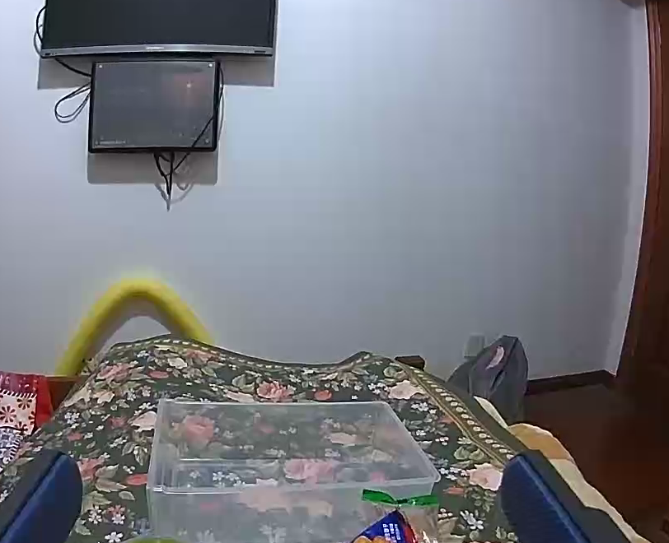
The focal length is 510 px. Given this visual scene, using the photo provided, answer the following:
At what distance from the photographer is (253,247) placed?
1638mm

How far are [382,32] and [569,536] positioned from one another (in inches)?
69.73

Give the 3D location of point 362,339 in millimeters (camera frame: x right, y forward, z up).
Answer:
(104, 1827, -245)

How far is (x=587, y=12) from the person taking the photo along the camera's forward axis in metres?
1.841

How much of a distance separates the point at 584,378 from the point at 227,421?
2206mm

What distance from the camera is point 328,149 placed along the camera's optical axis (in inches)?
64.70

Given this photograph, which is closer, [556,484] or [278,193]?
[556,484]

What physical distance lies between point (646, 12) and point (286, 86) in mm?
1826

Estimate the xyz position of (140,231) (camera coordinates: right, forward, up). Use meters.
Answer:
(-0.609, 1.517, 0.133)

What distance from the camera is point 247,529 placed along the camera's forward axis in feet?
1.260

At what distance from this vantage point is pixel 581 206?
6.589ft

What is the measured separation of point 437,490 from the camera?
510 millimetres

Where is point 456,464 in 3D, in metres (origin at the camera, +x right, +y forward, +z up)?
(0.152, 0.577, -0.233)

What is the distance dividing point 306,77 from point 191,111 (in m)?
0.401

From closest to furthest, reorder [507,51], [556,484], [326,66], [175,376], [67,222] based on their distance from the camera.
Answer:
[556,484] < [175,376] < [67,222] < [326,66] < [507,51]

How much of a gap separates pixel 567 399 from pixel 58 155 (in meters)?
2.274

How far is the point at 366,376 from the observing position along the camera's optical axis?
2.808 ft

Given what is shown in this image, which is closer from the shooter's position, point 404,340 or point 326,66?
point 326,66

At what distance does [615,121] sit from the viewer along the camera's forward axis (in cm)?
198.4

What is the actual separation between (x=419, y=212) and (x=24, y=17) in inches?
59.75

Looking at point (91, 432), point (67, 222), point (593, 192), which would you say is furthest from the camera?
point (593, 192)

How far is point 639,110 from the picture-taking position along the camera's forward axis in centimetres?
199.9

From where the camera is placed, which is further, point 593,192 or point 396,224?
point 593,192
